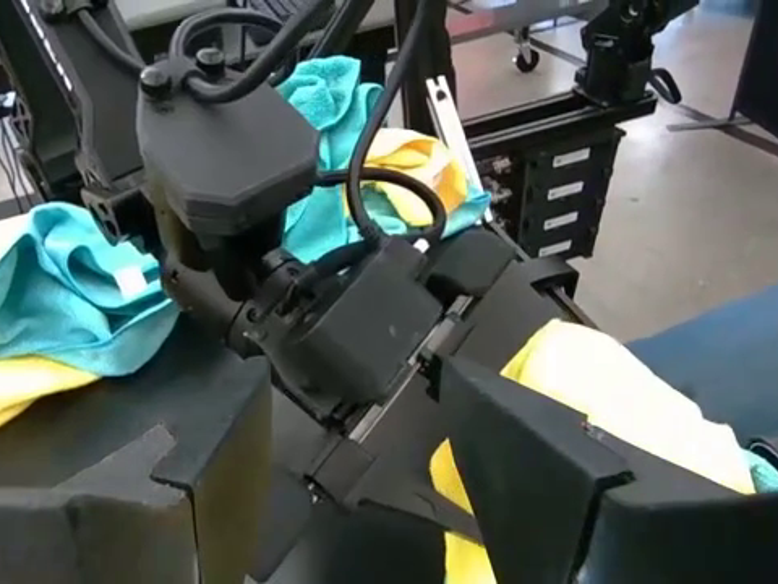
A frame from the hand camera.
- How far to the left or right of where the gripper is pointing is the yellow towel located at (574, 364), in cm? No need to be exact. Positive means right.
= +11
- How much more must the gripper move forward for its fingers to be level with the yellow towel located at (574, 364), in cm? No need to be exact.
= 13
